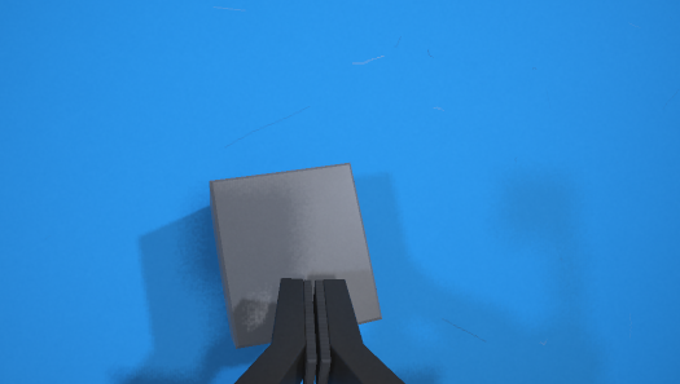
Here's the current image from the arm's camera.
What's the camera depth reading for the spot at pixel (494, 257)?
~214mm

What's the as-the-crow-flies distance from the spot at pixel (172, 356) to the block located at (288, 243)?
~72mm

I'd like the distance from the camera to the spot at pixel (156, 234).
~175mm

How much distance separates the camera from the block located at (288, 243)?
~146mm

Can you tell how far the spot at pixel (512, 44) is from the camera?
~251mm

